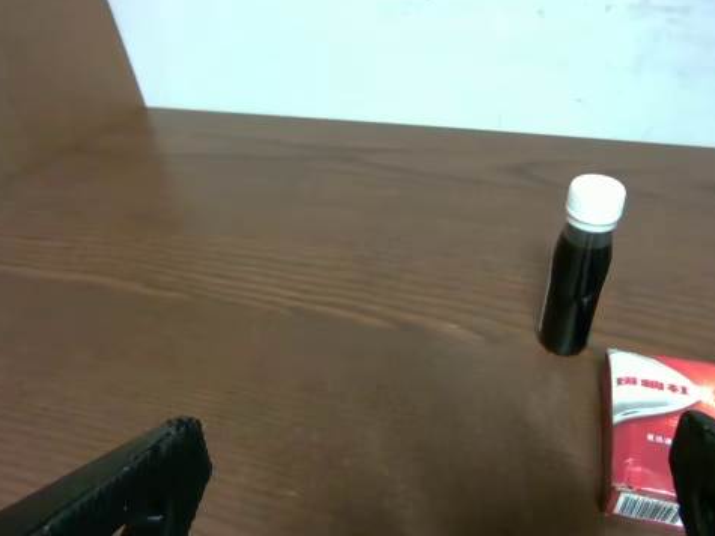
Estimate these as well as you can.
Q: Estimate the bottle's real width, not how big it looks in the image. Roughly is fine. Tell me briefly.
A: The physical width of the bottle comes out to 3cm.
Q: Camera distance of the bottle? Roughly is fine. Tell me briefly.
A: The bottle appears at a camera distance of 25cm.
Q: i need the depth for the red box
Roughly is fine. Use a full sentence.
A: The distance from the camera to the red box comes out to 26cm.
